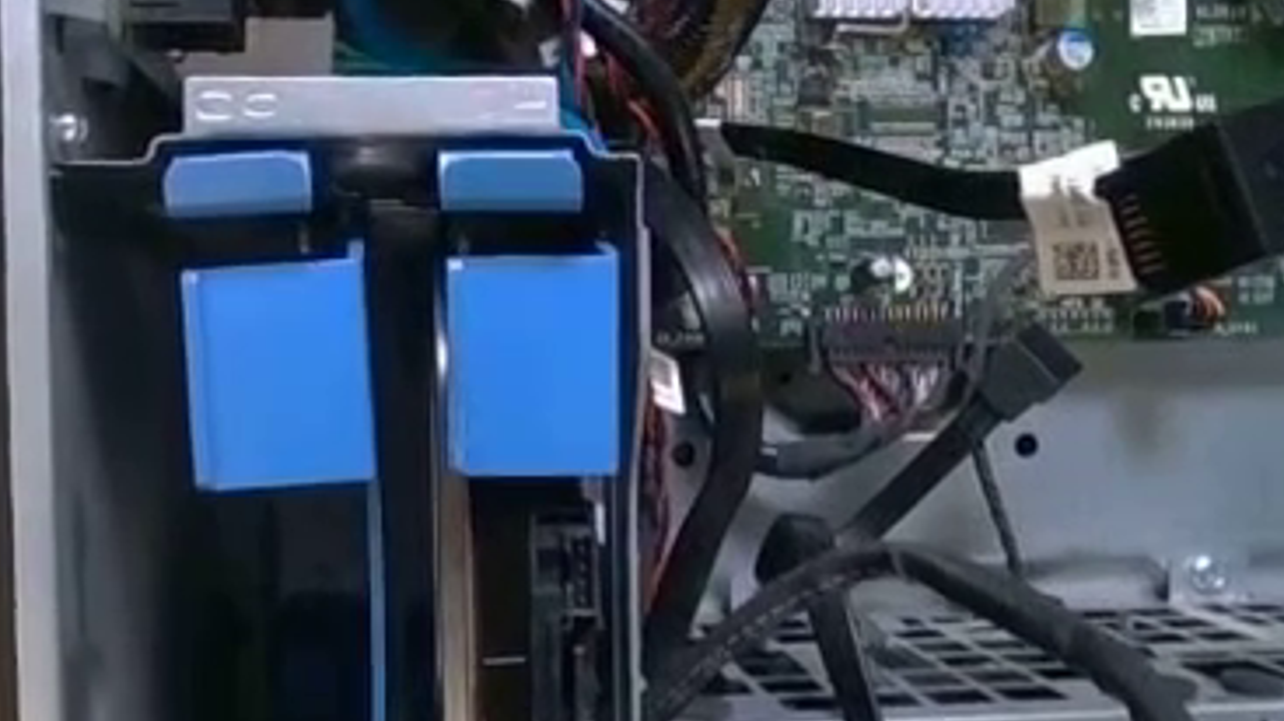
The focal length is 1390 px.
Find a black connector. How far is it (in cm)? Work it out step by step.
Pixel: (1191, 211)
Opposite edges: (1122, 238), (1258, 182)
Size in pixels = sqrt((1258 - 1122)^2 + (238 - 182)^2) = 147 px
True size: about 1.3 cm
Depth = focal length * true size / size in pixels = 1390 * 1.3 / 147 = 12.3 cm
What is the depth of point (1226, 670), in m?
0.254
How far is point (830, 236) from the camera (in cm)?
30.4
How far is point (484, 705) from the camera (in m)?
0.171
